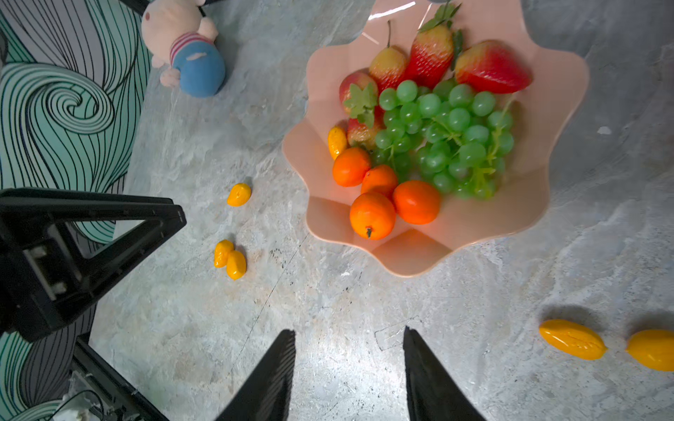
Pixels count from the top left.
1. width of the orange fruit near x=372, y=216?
4.0 centimetres
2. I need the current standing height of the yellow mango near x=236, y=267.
2.0 centimetres
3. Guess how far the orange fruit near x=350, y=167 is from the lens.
23.6 centimetres
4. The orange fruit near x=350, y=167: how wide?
3.3 centimetres
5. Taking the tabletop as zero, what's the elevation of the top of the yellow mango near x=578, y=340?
2.2 centimetres
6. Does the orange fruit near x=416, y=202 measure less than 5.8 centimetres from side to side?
yes
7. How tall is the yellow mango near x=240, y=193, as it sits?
2.1 centimetres
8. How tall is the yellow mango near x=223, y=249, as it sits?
2.1 centimetres
